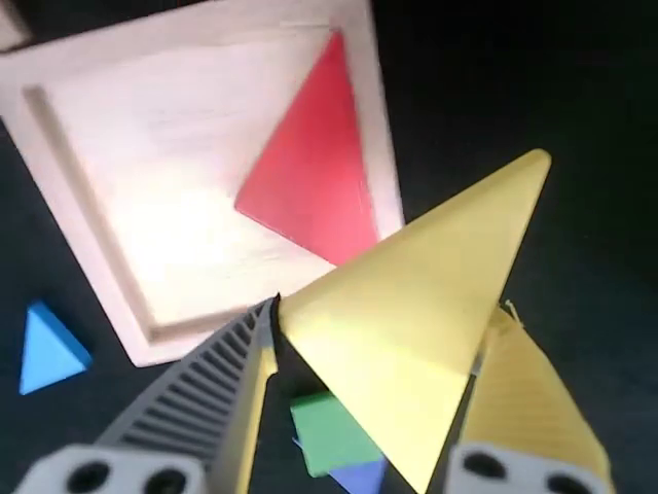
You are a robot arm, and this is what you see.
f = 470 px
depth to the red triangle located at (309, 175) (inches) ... 6
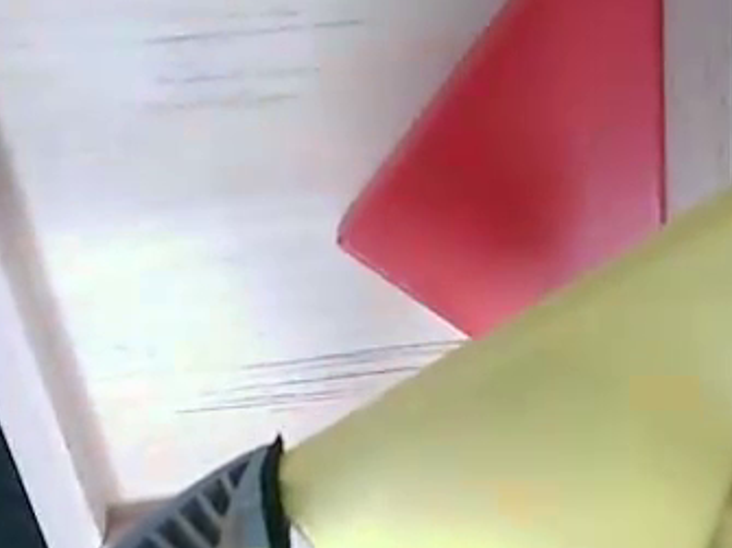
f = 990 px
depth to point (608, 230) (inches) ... 6
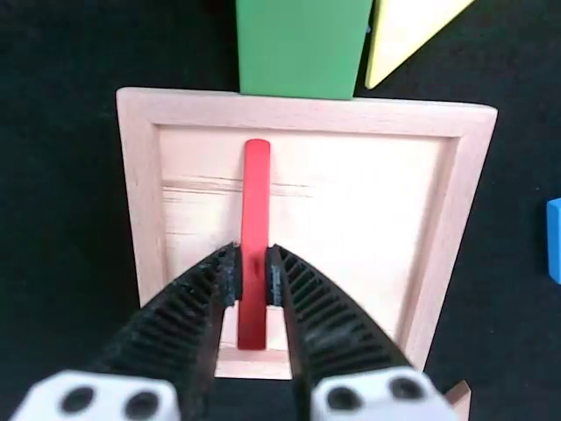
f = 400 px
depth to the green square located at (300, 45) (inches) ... 5
